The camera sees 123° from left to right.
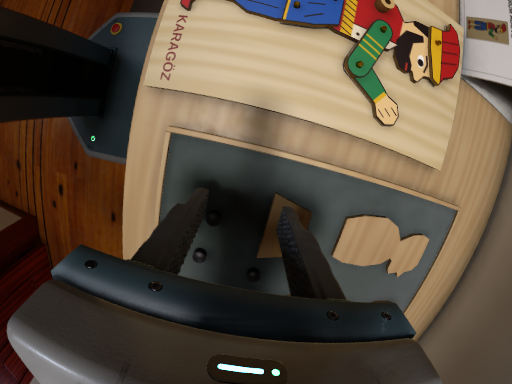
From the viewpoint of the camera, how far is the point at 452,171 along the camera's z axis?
0.868ft

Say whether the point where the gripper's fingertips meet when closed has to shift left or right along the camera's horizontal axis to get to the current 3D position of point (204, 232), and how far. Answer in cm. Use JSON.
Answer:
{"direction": "left", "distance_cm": 4.9}

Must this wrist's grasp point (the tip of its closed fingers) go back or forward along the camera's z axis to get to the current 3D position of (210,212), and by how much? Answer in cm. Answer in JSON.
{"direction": "forward", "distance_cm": 4.5}

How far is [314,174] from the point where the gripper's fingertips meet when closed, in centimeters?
9.3

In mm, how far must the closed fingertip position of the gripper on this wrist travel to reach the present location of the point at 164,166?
101

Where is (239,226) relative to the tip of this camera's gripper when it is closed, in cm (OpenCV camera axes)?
(-0.8, 2.3, 5.9)

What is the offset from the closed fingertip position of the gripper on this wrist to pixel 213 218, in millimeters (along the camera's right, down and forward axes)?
(-35, 12, 43)

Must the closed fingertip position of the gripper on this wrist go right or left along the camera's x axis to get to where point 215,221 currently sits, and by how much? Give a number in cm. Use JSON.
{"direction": "left", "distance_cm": 3.3}

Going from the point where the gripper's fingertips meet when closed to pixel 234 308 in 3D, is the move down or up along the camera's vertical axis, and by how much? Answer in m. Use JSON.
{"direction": "down", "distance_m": 0.019}

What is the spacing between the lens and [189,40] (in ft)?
0.653

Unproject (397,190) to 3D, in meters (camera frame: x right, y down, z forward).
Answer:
(0.176, -0.002, 0.261)

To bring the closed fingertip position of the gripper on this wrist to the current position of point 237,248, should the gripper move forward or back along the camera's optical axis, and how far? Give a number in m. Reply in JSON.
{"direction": "forward", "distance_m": 0.067}

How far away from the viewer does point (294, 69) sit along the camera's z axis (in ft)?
0.695

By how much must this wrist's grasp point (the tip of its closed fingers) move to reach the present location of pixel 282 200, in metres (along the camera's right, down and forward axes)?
(0.039, -0.007, 0.045)

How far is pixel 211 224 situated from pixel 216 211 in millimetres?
15

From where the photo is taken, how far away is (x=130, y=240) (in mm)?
278

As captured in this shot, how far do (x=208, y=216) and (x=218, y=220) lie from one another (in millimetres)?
12

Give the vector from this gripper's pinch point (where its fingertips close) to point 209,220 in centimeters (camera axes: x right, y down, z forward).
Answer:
(-3.9, 1.5, 4.3)

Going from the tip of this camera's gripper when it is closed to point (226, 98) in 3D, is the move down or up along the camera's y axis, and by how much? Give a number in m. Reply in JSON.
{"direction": "up", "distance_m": 0.107}
